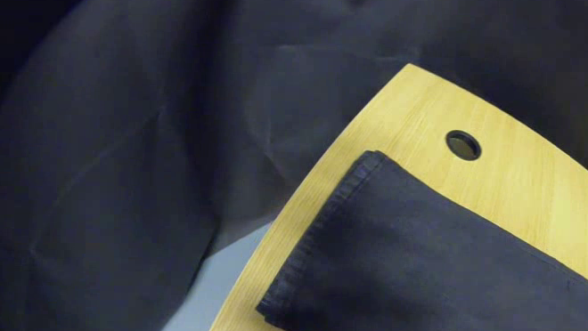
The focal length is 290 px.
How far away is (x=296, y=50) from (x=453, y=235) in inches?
23.24

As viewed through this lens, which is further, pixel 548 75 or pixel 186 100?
pixel 186 100

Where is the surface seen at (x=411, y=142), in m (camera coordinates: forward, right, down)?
(0.360, 0.153, -0.039)

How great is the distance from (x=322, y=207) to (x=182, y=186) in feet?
1.839

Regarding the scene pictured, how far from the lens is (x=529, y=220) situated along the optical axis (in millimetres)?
279

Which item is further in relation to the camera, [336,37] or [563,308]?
[336,37]

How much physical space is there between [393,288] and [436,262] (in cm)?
6.0

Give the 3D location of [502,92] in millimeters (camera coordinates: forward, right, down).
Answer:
(417, 363, -183)

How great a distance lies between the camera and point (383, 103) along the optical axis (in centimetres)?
41.0

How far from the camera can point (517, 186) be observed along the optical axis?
315 millimetres

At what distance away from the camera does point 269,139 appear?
0.875 metres

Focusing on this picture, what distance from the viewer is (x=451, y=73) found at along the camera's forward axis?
0.483m

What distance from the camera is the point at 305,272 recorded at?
25.3 centimetres

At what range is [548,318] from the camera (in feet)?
0.610

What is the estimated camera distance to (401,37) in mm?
516

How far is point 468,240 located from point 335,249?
0.154 metres

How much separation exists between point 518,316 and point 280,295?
267 mm

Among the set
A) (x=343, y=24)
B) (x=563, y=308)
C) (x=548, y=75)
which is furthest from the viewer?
(x=343, y=24)

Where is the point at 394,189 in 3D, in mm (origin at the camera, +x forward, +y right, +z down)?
(307, 113, 30)

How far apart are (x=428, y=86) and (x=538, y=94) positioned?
203 millimetres

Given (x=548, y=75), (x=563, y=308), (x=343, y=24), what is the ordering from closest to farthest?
(x=563, y=308), (x=548, y=75), (x=343, y=24)

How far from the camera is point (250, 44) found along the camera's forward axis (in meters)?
0.635

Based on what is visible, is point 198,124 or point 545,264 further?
point 198,124
